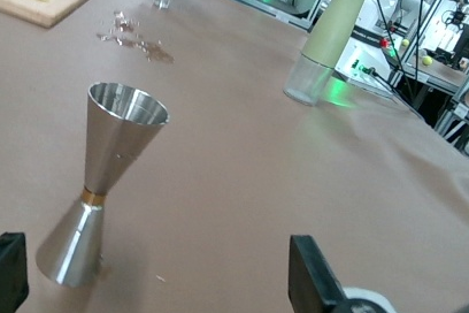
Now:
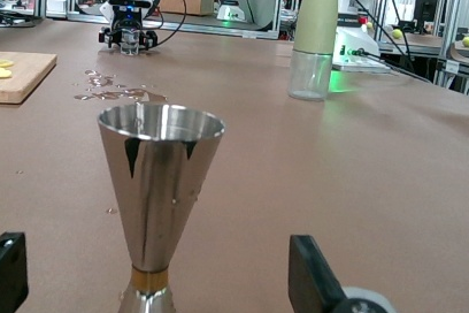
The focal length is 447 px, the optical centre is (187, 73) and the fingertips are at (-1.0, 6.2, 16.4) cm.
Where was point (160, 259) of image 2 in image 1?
[103, 187]
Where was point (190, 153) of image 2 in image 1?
[136, 131]
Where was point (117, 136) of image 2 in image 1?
[95, 105]
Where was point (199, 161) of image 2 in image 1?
[142, 137]
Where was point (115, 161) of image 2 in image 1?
[93, 117]
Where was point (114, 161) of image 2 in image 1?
[92, 116]
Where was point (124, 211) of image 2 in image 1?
[88, 150]
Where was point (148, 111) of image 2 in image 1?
[125, 91]
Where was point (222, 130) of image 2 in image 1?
[167, 120]
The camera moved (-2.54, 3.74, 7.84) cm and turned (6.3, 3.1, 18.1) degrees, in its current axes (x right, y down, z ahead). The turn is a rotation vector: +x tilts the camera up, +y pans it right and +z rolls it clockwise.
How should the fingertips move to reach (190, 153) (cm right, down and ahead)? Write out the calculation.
In image 1: (136, 131)
Lens distortion: small
Corrected for the turn = (136, 131) rotated by (-6.3, -3.1, -18.1) degrees = (139, 199)
Shift in x = 139 - 190 = -51 px
Pixels from centre = 139 - 187 = -48 px
Depth = (focal length · move right - pixels from centre · move ahead) / shift = (447 · (-2.54) - (-48) · 7.84) / (-51) = (-1135.38 - (-376.32)) / (-51) = -759.06 / (-51) = 14.9 cm
Right of the camera = (x - centre x) · depth / focal length = (190 - 187) · 14.9 / 447 = 0.1 cm
Down from the camera = (y - centre y) · depth / focal length = (153 - 73) · 14.9 / 447 = 2.7 cm
From the fingertips = (right, down, depth) - fingertips = (0.1, 2.7, 14.9) - (-1.0, 6.2, 16.4) = (1.1, -3.5, -1.5) cm
Between the fingers? no
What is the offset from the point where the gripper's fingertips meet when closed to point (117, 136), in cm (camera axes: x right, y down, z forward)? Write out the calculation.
In image 1: (95, 105)
Lens distortion: small
Corrected for the turn = (95, 105) rotated by (-6.3, -3.1, -18.1) degrees = (91, 187)
Shift in y = 187 - 136 = 51 px
Pixels from centre = 187 - 73 = 114 px
Depth = (focal length · move down - pixels from centre · move ahead) / shift = (447 · 3.74 - 114 · 7.84) / 51 = (1671.78 - 893.76) / 51 = 778.02 / 51 = 15.3 cm
Right of the camera = (x - centre x) · depth / focal length = (117 - 187) · 15.3 / 447 = -2.4 cm
Down from the camera = (y - centre y) · depth / focal length = (136 - 73) · 15.3 / 447 = 2.2 cm
From the fingertips = (right, down, depth) - fingertips = (-2.4, 2.2, 15.3) - (-1.0, 6.2, 16.4) = (-1.4, -4.0, -1.1) cm
Between the fingers? no
